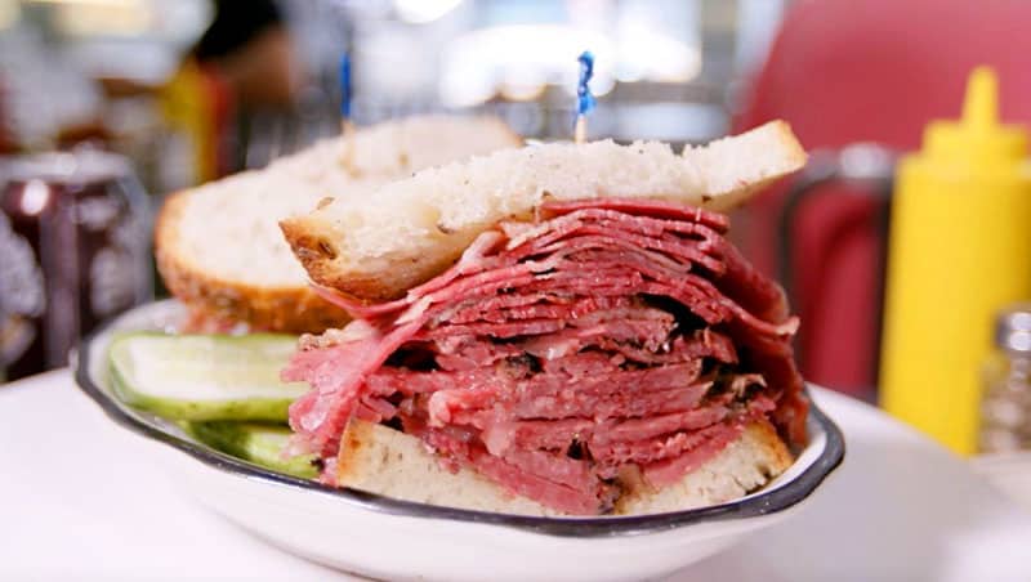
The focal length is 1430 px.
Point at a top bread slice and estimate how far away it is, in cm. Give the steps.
Position in the image: (516, 191)
Edge pixels: (295, 249), (794, 140)
Apparent size = √((794 - 295)² + (249 - 140)²) = 511 px
Physical size ≈ 12.6 cm
Depth = focal length × physical size / apparent size = 1430 × 12.6 / 511 = 35.3 cm
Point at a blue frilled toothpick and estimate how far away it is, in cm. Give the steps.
Position in the image: (584, 97)
Edge pixels: (580, 142), (588, 50)
Apparent size = √((588 - 580)² + (142 - 50)²) = 92 px
Physical size ≈ 2.5 cm
Depth = focal length × physical size / apparent size = 1430 × 2.5 / 92 = 38.9 cm
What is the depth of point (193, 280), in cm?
48.8
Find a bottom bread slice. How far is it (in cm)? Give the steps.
Position in the image: (476, 492)
Edge pixels: (337, 473), (785, 469)
Apparent size = √((785 - 337)² + (473 - 469)²) = 448 px
Physical size ≈ 10.9 cm
Depth = focal length × physical size / apparent size = 1430 × 10.9 / 448 = 34.8 cm
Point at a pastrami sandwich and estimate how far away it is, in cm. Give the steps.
Position in the image: (552, 331)
Edge pixels: (293, 358), (795, 319)
Apparent size = √((795 - 293)² + (358 - 319)²) = 504 px
Physical size ≈ 12.4 cm
Depth = focal length × physical size / apparent size = 1430 × 12.4 / 504 = 35.2 cm
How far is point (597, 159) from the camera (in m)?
0.36
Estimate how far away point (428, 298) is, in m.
0.34
